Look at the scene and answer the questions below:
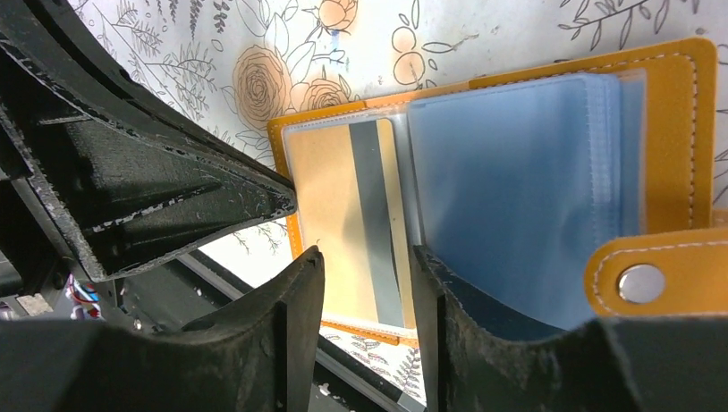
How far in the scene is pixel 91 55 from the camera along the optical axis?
135 mm

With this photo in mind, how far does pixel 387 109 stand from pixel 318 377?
0.156m

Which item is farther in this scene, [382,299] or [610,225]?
[382,299]

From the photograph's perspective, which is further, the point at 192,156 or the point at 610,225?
the point at 192,156

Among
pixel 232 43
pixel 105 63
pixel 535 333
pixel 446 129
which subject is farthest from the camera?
pixel 232 43

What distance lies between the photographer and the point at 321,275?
0.451 feet

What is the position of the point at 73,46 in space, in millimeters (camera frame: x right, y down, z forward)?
(-96, -53, 128)

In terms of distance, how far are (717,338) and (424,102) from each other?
0.102 m

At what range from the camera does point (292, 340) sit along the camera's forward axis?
0.290 feet

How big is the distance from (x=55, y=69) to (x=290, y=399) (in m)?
0.114

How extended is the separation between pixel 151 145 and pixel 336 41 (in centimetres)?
7.9

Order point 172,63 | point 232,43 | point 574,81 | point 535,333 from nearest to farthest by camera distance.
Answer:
point 535,333
point 574,81
point 232,43
point 172,63

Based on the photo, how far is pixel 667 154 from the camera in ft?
0.308

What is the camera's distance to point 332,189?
0.528 ft

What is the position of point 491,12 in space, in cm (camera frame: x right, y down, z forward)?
(3.9, -6.0, 11.8)

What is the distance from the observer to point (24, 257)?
0.126 m

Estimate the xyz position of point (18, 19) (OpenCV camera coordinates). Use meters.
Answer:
(-0.095, -0.051, 0.107)

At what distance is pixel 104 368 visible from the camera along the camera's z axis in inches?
1.31

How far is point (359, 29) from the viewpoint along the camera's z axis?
14.5 centimetres

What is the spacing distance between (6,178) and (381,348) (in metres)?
0.150

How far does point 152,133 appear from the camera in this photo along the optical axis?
132mm

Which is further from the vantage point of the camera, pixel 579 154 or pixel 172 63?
pixel 172 63
